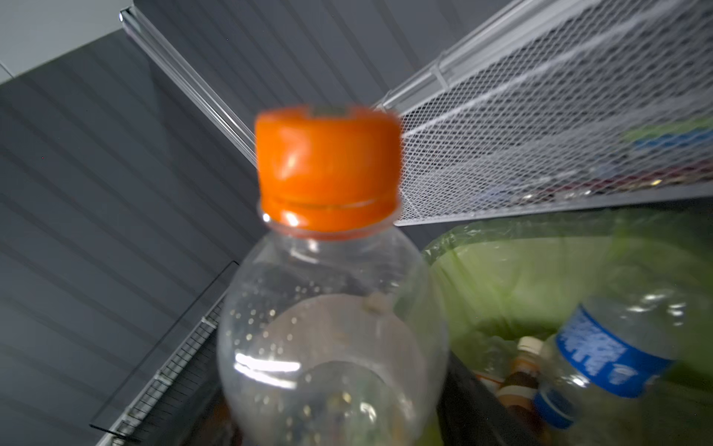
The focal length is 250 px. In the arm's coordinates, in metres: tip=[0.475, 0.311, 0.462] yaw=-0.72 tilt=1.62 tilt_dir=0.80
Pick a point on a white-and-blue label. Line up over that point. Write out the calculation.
White-and-blue label: pixel (617, 366)
Going straight down, the gripper lands at: (341, 360)
Error right in the picture ≈ 0.107 m
Error up in the picture ≈ 0.062 m, after correcting for the viewing angle (in raw pixels, the point is below the landing spot)
Picture right, in the arm's axes = (cos(yaw), sin(yaw)) = (cos(-0.72), sin(-0.72)) = (0.752, -0.659)
Picture up, in the arm's axes = (-sin(yaw), cos(yaw)) = (0.659, 0.752)
Move = error right * picture right + error up * picture up = 0.107 * (0.752, -0.659) + 0.062 * (0.659, 0.752) = (0.121, -0.024) m
Goal = tip + move = (0.475, 0.311) + (0.121, -0.024) = (0.596, 0.287) m
Length of the move = sqrt(0.121^2 + (-0.024)^2) = 0.123 m
Lined up to begin with (within 0.02 m)? 0.123 >= 0.02, so no
